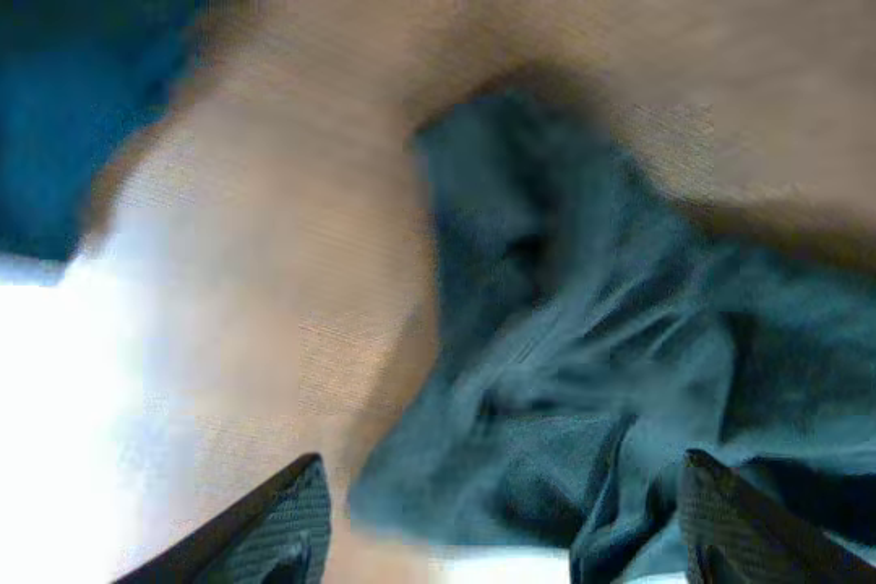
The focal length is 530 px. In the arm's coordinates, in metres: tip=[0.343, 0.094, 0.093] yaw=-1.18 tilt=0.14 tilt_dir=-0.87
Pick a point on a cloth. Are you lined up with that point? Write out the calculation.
Cloth: at (648, 341)
Spot straight below the gripper: (468, 281)
Offset right in the picture ≈ 0.062 m
Offset up in the picture ≈ -0.020 m
Picture right, in the arm's axes = (cos(yaw), sin(yaw)) = (cos(-1.18), sin(-1.18)) = (0.381, -0.925)
Picture up, in the arm's axes = (-sin(yaw), cos(yaw)) = (0.925, 0.381)
Move = offset right * picture right + offset up * picture up = 0.062 * (0.381, -0.925) + (-0.020) * (0.925, 0.381) = (0.005, -0.065) m
Target = tip + move = (0.343, 0.094) + (0.005, -0.065) = (0.348, 0.029) m
Distance to move = sqrt(0.005^2 + (-0.065)^2) = 0.065 m
Lined up (within 0.02 m)? 0.065 >= 0.02, so no
